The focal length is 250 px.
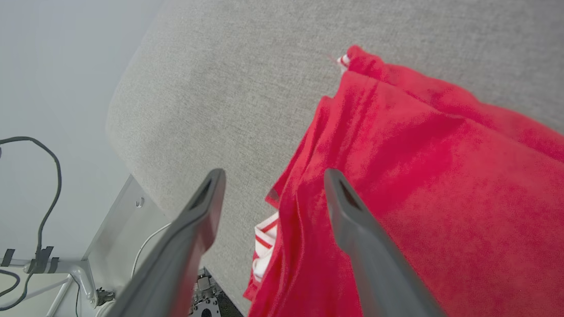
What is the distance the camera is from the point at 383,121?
115mm

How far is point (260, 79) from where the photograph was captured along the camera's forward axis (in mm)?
228

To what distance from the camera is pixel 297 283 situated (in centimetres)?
13.1

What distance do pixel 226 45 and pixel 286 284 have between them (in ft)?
0.813

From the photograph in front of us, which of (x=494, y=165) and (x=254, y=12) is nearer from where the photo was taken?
(x=494, y=165)

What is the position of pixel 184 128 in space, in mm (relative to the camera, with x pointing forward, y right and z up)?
(280, -111, 35)

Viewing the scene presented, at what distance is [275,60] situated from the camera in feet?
0.735

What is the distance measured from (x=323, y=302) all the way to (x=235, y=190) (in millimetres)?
115

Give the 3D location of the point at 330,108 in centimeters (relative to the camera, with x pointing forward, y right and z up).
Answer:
(12.6, 2.4, 2.5)

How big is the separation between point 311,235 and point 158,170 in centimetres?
23.7

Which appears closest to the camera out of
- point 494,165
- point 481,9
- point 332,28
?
point 494,165

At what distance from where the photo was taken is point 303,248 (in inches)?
5.21

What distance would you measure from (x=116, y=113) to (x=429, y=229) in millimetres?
483

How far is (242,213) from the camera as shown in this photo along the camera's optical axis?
8.07 inches

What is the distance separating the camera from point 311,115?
18.6 cm

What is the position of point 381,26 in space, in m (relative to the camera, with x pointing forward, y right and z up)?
(0.176, 0.069, 0.092)

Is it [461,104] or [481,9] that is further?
[481,9]

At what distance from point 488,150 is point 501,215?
27 millimetres

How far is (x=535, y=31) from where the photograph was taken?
0.415 feet

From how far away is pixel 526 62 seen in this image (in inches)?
4.90

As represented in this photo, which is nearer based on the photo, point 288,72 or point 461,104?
point 461,104

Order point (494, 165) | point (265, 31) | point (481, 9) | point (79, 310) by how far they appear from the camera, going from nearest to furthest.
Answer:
1. point (494, 165)
2. point (481, 9)
3. point (265, 31)
4. point (79, 310)

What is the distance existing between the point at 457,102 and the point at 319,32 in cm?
12.9
